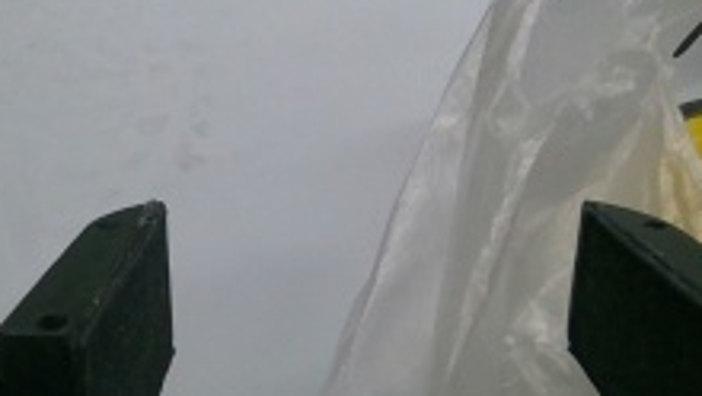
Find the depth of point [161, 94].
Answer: 32.0 centimeters
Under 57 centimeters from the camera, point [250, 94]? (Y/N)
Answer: Y
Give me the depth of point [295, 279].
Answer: 24.7 centimeters
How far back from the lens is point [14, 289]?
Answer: 22.6 centimeters
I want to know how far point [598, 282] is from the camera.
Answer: 9.5 centimeters
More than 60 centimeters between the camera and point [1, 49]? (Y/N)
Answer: N
